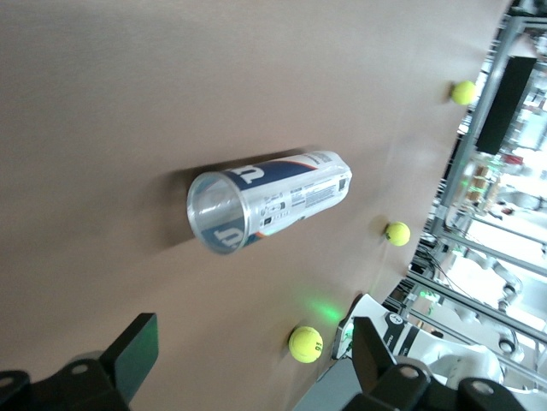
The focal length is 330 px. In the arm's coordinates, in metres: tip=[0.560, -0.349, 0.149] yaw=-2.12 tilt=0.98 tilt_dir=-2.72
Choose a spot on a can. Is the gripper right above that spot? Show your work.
Can: at (266, 201)
Spot straight below the gripper: (99, 223)
Gap right in the picture ≈ 0.117 m
Gap up in the picture ≈ -0.013 m (measured in the arm's xy plane; from this camera angle, the point appears above the landing spot)
Picture right, in the arm's axes = (cos(yaw), sin(yaw)) = (cos(-2.12), sin(-2.12)) = (-0.522, -0.853)
Picture up, in the arm's axes = (-sin(yaw), cos(yaw)) = (0.853, -0.522)
Move = gap right × picture right + gap up × picture up = 0.117 × (-0.522, -0.853) + (-0.013) × (0.853, -0.522) = (-0.072, -0.093) m
Target = tip + move = (0.560, -0.349) + (-0.072, -0.093) = (0.488, -0.442) m
Length of the move = √((-0.072)² + (-0.093)²) = 0.118 m
Lined up (within 0.02 m)? 0.118 ≥ 0.02, so no
